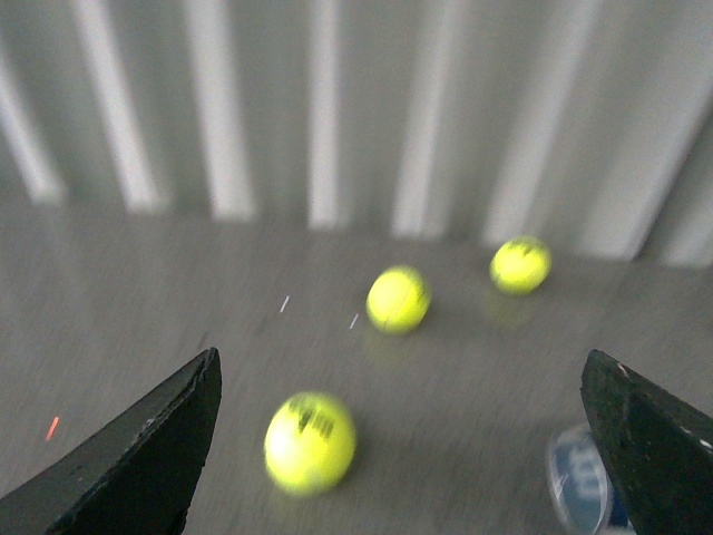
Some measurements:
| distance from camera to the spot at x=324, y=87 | 22.5 inches |
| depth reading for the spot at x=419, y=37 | 21.2 inches |
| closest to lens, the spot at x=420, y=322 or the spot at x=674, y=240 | The spot at x=420, y=322 |
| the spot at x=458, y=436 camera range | 15.8 inches |
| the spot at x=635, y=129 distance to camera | 23.3 inches |
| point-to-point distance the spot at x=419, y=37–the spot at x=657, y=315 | 18.7 inches |
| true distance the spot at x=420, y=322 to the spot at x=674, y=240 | 18.2 inches |
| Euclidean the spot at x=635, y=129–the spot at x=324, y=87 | 16.5 inches |
